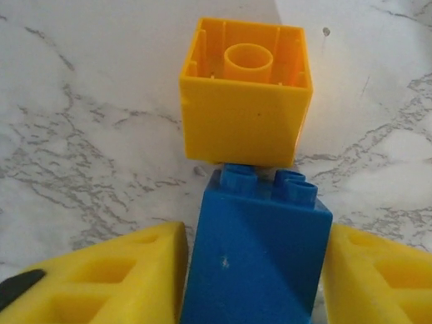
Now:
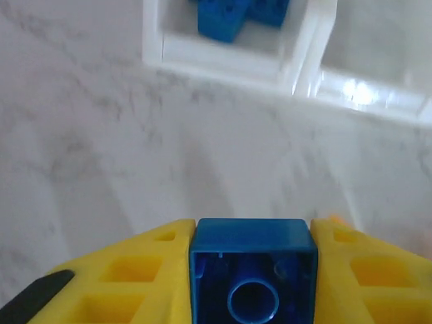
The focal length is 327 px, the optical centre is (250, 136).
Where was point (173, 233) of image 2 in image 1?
on the gripper
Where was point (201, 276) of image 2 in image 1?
on the gripper
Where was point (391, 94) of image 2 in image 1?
out of view
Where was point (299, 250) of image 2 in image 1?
on the gripper
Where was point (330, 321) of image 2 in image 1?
on the gripper
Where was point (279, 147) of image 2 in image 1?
out of view
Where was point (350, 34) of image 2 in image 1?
out of view
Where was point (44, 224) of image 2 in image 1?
out of view
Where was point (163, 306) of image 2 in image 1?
on the gripper
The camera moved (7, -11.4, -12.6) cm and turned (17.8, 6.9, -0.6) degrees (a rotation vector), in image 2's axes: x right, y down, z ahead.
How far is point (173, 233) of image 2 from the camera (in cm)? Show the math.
Same point in image 1: it moves with the camera, so can't triangulate
Depth ≈ 8.2 cm
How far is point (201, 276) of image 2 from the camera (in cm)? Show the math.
Same point in image 1: it moves with the camera, so can't triangulate
Depth ≈ 8.2 cm
